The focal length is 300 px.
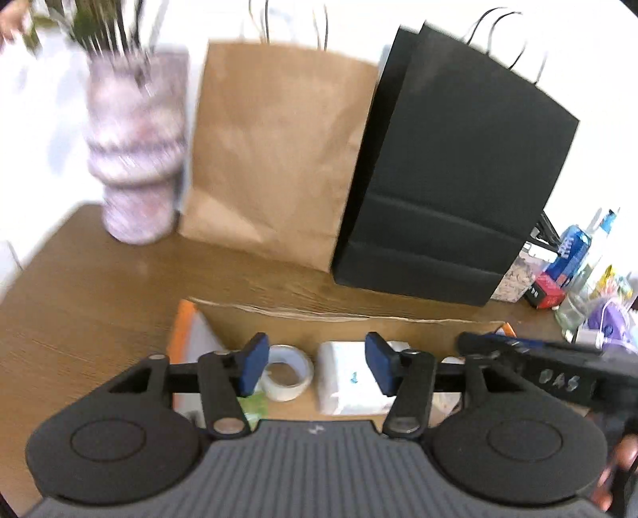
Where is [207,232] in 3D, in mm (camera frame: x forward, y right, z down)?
(374, -146, -44)

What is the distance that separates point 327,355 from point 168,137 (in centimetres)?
28.4

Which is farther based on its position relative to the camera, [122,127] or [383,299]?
[383,299]

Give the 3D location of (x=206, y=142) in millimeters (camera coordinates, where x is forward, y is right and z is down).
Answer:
(327, -137, -152)

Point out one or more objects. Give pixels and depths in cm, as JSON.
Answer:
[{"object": "white translucent bottle", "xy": [345, 375], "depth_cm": 23.0}, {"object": "brown paper bag", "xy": [275, 159], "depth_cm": 32.5}, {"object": "white tape roll", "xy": [285, 372], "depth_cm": 24.4}, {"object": "orange-rimmed cardboard box", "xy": [319, 324], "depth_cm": 24.9}, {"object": "black paper bag", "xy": [458, 179], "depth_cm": 30.1}]

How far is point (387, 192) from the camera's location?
0.314 m

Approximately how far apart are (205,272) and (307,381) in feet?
0.609

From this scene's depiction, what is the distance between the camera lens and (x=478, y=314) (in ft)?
1.331

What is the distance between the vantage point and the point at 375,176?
30.3 centimetres

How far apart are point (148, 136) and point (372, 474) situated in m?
0.336

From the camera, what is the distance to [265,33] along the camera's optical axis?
0.914 ft

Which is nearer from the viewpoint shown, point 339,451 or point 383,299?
point 339,451

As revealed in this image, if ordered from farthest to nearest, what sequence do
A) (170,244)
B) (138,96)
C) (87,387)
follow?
(170,244) → (138,96) → (87,387)

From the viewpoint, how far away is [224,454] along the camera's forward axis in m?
0.049

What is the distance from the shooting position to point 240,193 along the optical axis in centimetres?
35.1

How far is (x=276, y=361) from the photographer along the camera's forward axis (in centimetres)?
24.9

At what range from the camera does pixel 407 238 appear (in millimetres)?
348

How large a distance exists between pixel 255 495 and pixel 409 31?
364mm
